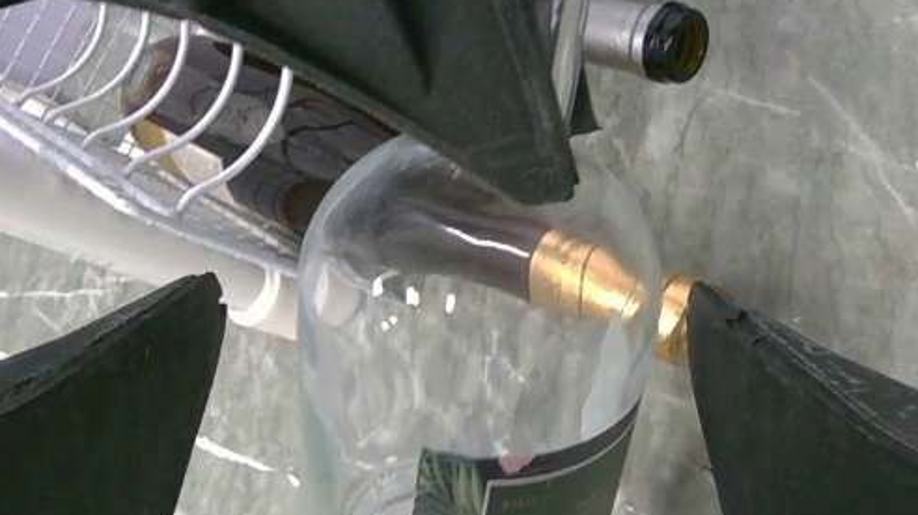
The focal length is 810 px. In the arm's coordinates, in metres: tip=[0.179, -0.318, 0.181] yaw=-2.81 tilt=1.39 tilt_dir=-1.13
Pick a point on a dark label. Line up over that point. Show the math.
Dark label: pixel (512, 512)
Where the gripper would land: (528, 340)
Error right in the image ≈ -0.009 m
Error up in the image ≈ -0.033 m
Image right, in the arm's axes = (cos(yaw), sin(yaw)) = (cos(-2.81), sin(-2.81)) = (-0.946, -0.326)
Image up, in the arm's axes = (-sin(yaw), cos(yaw)) = (0.326, -0.946)
Move = error right × image right + error up × image up = -0.009 × (-0.946, -0.326) + (-0.033) × (0.326, -0.946) = (-0.002, 0.034) m
New position = tip + move = (0.179, -0.318) + (-0.002, 0.034) = (0.177, -0.284) m
Distance to move = √((-0.002)² + 0.034²) = 0.034 m
Lined up already (within 0.02 m)? 0.034 ≥ 0.02, so no
